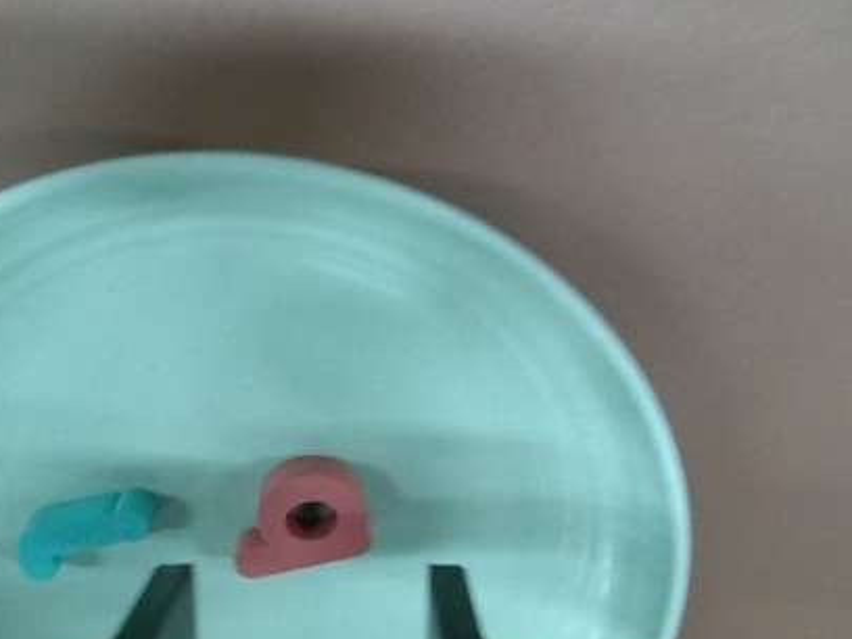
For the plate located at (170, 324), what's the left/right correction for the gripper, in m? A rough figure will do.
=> left: 0.03
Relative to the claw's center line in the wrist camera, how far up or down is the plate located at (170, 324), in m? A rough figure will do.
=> up: 0.06
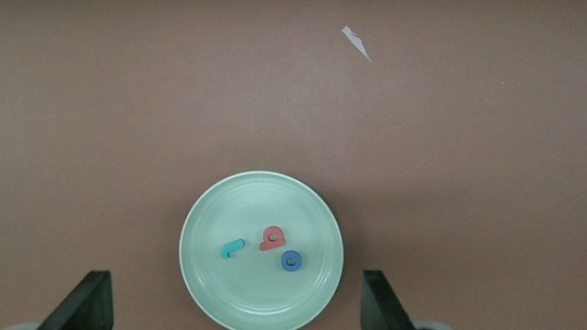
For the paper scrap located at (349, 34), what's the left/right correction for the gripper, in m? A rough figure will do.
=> right: 0.12
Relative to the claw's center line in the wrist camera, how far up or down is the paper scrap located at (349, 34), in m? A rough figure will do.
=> up: 0.14
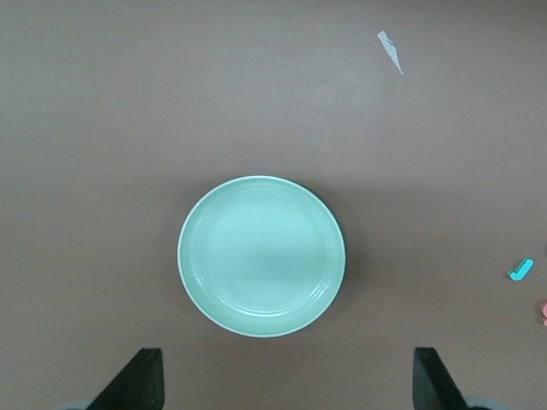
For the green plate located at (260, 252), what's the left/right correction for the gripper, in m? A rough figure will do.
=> left: 0.06
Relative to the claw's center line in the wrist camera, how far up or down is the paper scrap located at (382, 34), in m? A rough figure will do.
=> up: 0.22
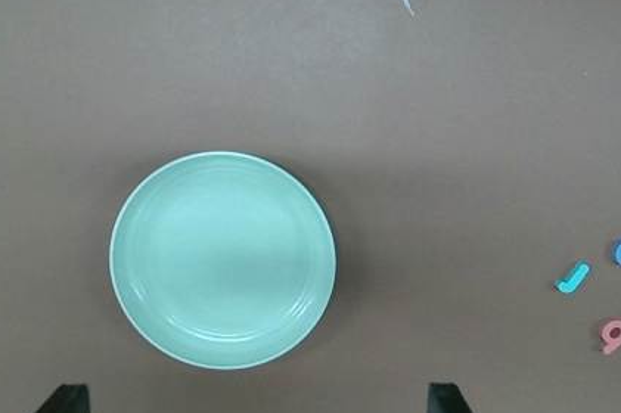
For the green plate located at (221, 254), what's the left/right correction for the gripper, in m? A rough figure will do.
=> left: 0.06
